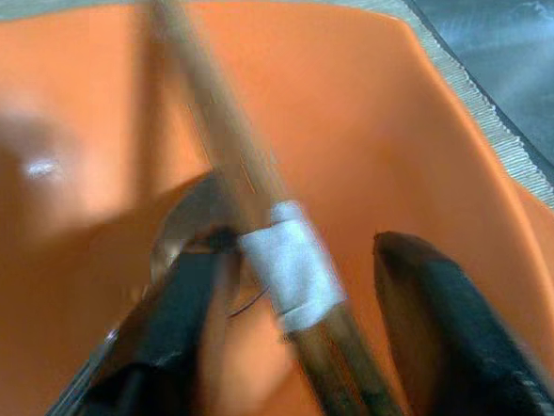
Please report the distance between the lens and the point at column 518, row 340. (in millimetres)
62 mm.

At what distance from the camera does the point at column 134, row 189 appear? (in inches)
6 in.

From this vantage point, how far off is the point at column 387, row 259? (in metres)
0.09 m.

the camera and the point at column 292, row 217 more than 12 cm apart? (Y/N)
N.

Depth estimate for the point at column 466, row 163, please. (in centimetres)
11 cm.

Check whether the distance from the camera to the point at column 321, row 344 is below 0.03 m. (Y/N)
N.

